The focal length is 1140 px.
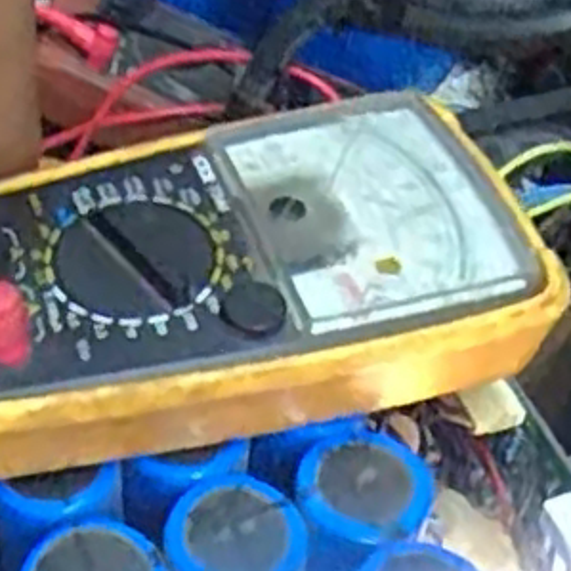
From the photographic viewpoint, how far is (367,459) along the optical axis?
29.3 cm

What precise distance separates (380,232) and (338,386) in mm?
43

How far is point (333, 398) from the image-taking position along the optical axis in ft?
0.92

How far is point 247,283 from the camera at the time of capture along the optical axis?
0.28 metres

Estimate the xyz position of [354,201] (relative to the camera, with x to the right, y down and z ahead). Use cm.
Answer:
(1.8, -2.2, 29.9)

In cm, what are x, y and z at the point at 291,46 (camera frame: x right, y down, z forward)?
(0.2, -9.0, 43.3)

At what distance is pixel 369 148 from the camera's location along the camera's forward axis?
31.4cm

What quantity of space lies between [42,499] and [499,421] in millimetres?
132

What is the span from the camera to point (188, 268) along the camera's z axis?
0.28 meters

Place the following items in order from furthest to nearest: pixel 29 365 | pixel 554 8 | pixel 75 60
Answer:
pixel 75 60 → pixel 554 8 → pixel 29 365

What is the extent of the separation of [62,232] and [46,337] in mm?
33

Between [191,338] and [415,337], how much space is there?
0.05 meters

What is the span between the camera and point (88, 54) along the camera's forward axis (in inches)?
18.65

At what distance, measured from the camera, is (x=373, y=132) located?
319 millimetres

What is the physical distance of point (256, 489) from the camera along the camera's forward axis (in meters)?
0.29

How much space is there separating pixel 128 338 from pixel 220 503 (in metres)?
0.05

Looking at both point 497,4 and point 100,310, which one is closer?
point 100,310

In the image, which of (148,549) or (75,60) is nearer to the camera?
(148,549)

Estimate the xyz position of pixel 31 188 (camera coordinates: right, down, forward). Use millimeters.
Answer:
(-67, -26, 298)

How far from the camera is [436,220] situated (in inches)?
11.71

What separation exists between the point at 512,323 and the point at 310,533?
71 millimetres

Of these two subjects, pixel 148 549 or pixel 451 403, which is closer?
pixel 148 549

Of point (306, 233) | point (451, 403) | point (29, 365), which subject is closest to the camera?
point (29, 365)
